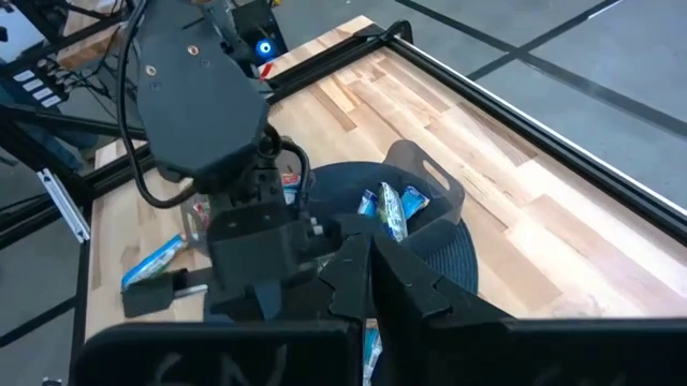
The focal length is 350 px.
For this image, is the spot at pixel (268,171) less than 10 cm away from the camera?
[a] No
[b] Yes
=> [a] No
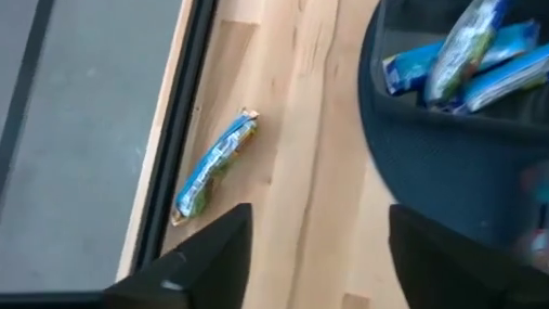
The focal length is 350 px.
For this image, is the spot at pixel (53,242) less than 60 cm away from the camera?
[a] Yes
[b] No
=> [b] No
